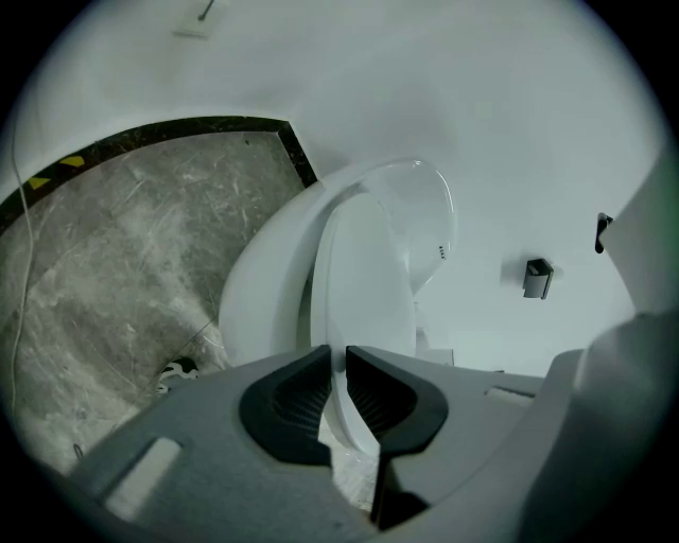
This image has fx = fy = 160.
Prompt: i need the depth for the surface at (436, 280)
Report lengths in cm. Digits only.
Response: 80.9

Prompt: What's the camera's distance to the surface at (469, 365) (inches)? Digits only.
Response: 41.3

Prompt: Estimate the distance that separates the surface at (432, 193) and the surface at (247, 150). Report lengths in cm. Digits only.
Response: 76.2

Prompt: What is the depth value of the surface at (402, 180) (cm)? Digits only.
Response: 34.1

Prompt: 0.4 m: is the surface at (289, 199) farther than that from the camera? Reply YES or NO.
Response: YES

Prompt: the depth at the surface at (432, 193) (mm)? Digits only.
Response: 359

